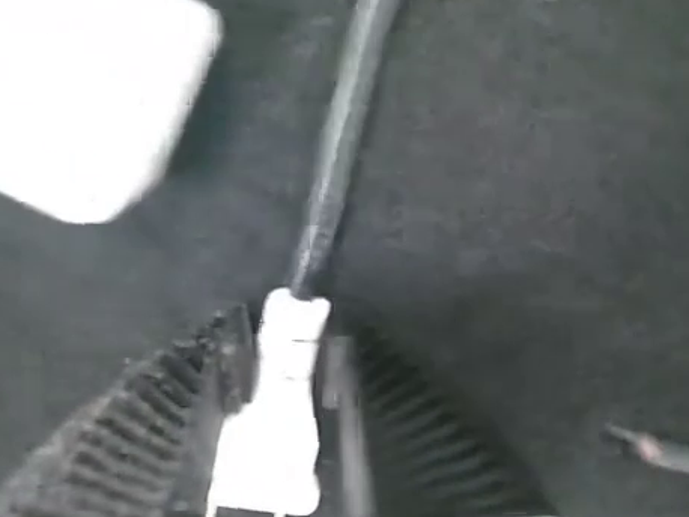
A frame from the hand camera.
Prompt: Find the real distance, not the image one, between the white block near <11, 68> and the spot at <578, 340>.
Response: 97 millimetres

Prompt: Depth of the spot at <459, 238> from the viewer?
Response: 112 millimetres

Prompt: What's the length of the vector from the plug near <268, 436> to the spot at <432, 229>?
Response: 47 millimetres

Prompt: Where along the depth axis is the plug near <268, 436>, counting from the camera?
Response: 121 millimetres

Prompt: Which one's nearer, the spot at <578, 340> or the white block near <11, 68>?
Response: the white block near <11, 68>

